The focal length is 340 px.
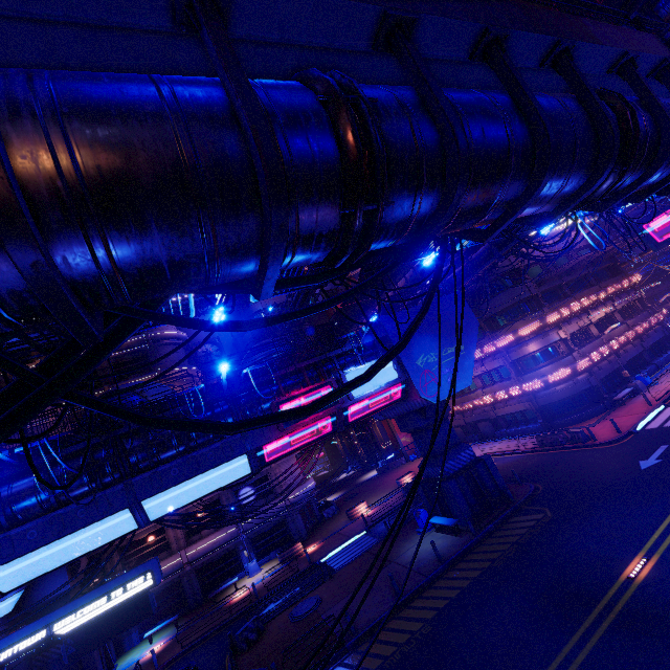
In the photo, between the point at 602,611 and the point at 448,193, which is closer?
the point at 448,193

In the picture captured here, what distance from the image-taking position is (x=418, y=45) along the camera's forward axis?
3.78 meters

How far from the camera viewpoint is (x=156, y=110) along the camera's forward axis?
2.27 m

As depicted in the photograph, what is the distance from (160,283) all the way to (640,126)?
24.3 ft

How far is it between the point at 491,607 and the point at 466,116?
1702cm

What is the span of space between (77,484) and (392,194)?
1685cm

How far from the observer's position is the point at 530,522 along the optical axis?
17.9 metres

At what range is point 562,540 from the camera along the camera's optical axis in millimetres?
15219

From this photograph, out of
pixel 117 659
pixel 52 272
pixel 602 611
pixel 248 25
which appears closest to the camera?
pixel 52 272

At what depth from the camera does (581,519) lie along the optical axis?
16.1 metres

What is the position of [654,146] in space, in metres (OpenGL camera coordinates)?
(5.41, 3.20, -5.67)

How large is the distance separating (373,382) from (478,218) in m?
15.3

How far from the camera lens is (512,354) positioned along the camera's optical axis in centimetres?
3191

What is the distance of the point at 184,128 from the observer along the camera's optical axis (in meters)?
2.32

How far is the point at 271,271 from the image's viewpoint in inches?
117

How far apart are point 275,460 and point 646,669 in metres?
14.1

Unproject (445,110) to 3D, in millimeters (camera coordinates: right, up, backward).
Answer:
(1055, 2146, -3201)

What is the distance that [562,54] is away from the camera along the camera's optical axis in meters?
4.71

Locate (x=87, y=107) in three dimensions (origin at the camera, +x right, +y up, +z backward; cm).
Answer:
(-155, 143, -210)

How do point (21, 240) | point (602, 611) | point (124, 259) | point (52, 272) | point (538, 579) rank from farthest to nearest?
1. point (538, 579)
2. point (602, 611)
3. point (124, 259)
4. point (52, 272)
5. point (21, 240)

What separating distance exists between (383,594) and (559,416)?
74.9ft

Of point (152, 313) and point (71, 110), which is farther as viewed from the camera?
point (152, 313)

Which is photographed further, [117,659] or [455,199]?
[117,659]
